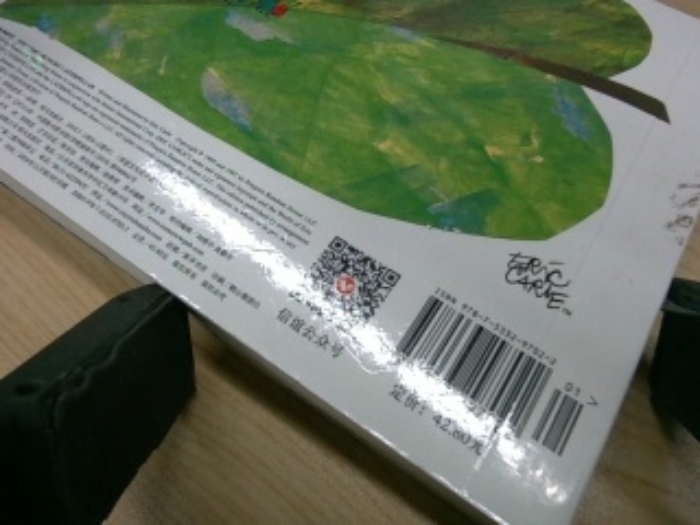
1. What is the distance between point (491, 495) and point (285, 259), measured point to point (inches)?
The Euclidean distance from point (491, 495) to point (285, 259) measures 1.9 in.
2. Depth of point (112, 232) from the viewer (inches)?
Relative to the camera, point (112, 232) sits at a depth of 3.3 in.
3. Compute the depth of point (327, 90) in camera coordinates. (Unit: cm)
From the lens, point (327, 90) is about 10.6 cm away.
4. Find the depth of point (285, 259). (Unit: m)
The distance from the camera to point (285, 259) is 0.082 m.
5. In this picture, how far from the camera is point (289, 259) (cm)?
Along the camera's viewing axis, point (289, 259) is 8.2 cm out.
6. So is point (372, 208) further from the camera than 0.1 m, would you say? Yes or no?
no
